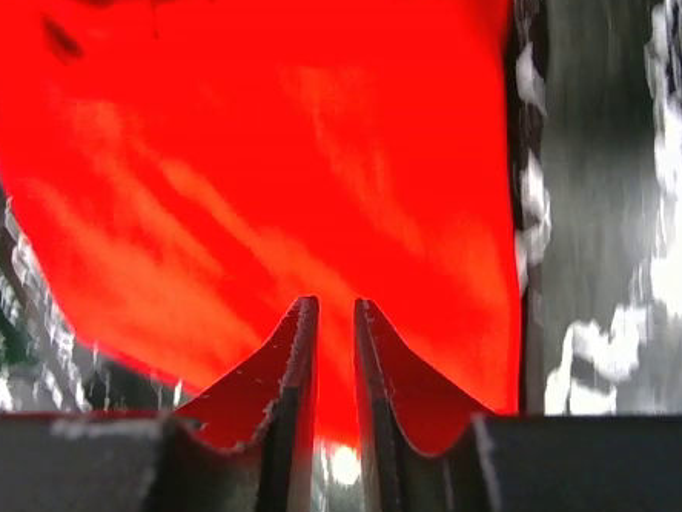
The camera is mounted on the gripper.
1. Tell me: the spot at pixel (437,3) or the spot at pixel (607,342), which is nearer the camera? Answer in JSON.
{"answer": "spot at pixel (437,3)"}
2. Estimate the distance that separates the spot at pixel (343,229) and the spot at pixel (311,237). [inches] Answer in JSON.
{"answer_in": 0.6}
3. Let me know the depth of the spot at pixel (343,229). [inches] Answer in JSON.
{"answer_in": 8.5}
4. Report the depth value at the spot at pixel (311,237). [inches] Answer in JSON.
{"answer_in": 8.9}
